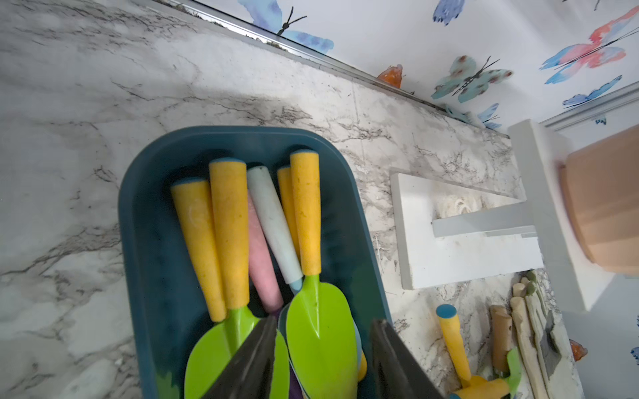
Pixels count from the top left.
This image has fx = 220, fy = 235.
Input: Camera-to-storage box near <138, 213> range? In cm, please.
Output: 13 cm
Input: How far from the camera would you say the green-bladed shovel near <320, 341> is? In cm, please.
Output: 19 cm
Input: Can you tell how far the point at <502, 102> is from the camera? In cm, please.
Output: 52 cm
